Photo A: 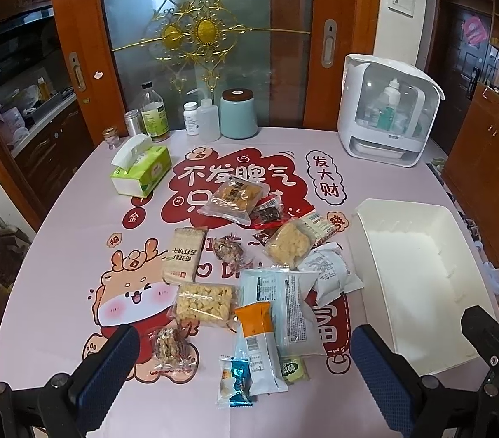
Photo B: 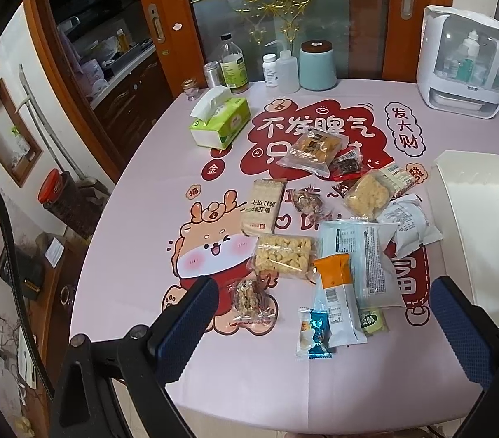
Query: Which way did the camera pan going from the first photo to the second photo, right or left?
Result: left
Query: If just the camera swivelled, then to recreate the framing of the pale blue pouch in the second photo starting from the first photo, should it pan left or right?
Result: left
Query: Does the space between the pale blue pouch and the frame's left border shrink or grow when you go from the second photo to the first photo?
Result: shrink
